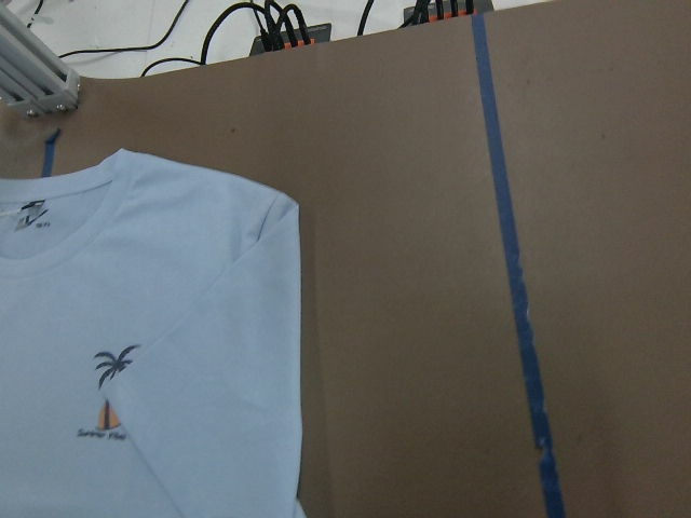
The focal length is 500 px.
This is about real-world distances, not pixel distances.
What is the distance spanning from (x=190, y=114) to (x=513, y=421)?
0.367m

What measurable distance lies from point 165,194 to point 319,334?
0.187 metres

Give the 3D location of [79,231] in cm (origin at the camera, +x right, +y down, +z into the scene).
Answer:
(-23.3, -2.3, 43.4)

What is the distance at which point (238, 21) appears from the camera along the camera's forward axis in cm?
63.1

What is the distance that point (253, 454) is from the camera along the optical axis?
0.337 m

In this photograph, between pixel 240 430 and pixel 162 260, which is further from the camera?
pixel 162 260

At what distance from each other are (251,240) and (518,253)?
7.90 inches

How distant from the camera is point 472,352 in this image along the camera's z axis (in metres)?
0.332

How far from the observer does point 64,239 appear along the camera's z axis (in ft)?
1.426

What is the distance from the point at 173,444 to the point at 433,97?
1.081 feet

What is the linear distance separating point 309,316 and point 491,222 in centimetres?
14.9

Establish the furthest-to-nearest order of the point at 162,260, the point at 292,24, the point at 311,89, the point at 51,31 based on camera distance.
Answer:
the point at 51,31 > the point at 292,24 > the point at 311,89 > the point at 162,260

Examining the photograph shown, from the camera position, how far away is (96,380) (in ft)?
1.252

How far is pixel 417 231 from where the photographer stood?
370 mm

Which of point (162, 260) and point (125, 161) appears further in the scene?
point (125, 161)

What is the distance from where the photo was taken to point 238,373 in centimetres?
35.9

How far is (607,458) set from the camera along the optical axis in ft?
0.969

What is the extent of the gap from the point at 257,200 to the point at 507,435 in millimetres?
250

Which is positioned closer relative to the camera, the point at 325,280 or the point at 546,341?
the point at 546,341

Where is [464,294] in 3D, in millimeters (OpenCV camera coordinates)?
(82, 26, 347)

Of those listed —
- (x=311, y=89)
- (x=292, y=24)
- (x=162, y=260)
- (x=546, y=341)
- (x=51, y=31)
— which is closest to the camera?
(x=546, y=341)

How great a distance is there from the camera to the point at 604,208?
34.7cm

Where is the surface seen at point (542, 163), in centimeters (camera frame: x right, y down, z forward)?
(14.4, -6.9, 36.8)
